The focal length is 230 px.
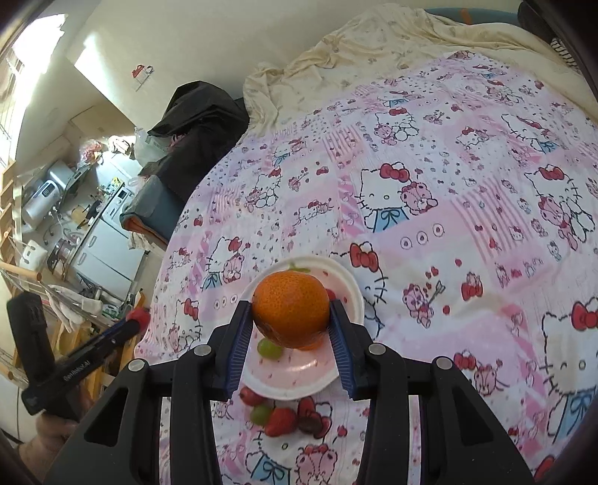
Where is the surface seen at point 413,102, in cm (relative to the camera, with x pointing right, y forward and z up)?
(28.3, 39.2, 33.4)

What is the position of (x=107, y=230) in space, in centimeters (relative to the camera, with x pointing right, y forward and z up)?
(-208.6, 203.7, 19.9)

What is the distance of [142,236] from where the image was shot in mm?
824

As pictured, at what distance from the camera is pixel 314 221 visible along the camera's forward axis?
369 millimetres

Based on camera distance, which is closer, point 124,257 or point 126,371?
point 126,371

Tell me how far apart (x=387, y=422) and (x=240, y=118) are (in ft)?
4.159

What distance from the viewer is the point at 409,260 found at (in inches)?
9.43

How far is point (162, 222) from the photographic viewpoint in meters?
0.583

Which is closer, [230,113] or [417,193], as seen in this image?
[417,193]

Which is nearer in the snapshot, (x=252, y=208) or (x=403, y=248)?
(x=403, y=248)

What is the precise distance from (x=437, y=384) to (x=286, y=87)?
1.338 m

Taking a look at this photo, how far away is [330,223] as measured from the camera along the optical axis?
343mm

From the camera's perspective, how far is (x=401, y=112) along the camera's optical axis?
15.35 inches

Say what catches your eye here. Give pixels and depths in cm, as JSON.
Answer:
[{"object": "green grape", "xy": [269, 349], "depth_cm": 27.1}, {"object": "plate", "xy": [355, 299], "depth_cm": 25.3}, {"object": "red fruit", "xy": [252, 396], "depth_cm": 23.4}, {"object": "strawberry", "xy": [280, 422], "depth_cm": 19.7}, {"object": "dark grape", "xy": [310, 424], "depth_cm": 19.1}]

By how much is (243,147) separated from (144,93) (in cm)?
124.7

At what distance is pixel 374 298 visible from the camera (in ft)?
0.813

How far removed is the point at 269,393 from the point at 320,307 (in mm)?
193

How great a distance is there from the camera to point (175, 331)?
39.3 cm
